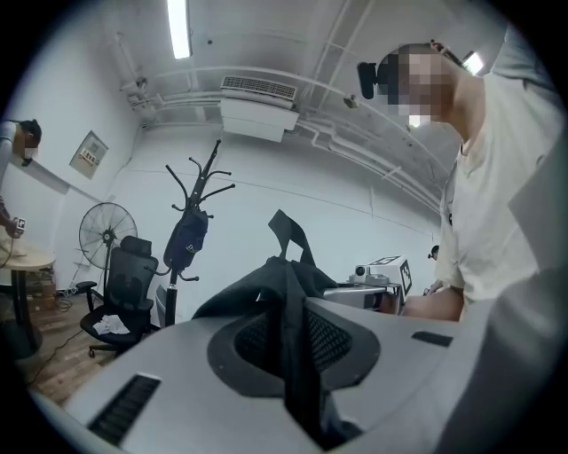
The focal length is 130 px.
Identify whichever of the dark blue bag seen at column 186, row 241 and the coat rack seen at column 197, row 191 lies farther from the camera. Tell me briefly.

Probably the coat rack.

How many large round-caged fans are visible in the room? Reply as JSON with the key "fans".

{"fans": 1}

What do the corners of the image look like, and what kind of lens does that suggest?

The corners are dark and the view is curved, suggesting a fisheye lens.

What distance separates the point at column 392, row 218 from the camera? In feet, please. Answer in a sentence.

That's 6.9 feet.

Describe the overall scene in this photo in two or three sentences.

A wide-angle view shows a white-walled indoor workspace with exposed pipes along the ceiling. Black fabric lies across the pale device in the foreground, and a person in a light T-shirt stands at the right with something worn on the head. Behind are a coat rack, a black office chair, a large fan and another person at the left edge.

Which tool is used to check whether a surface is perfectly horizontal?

A spirit level

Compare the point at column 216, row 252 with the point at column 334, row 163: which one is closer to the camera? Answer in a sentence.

The closer one is the point at column 216, row 252.

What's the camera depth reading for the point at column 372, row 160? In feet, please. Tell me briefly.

Around 5.7 feet.

